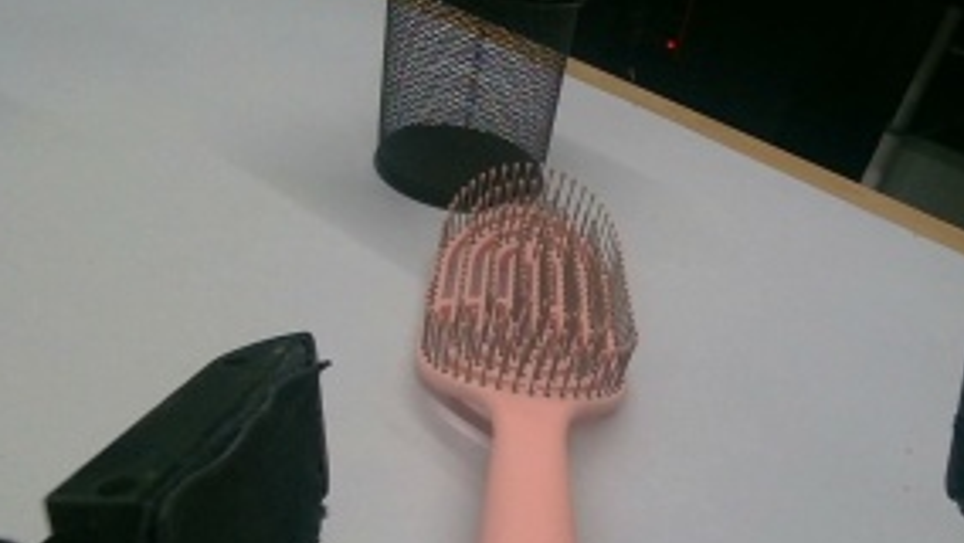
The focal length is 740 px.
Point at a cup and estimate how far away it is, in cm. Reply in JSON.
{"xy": [487, 1], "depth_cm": 28.4}
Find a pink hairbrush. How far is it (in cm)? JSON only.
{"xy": [527, 347], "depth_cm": 22.4}
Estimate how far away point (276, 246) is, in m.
0.284
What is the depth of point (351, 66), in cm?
45.4
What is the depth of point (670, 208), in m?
0.385
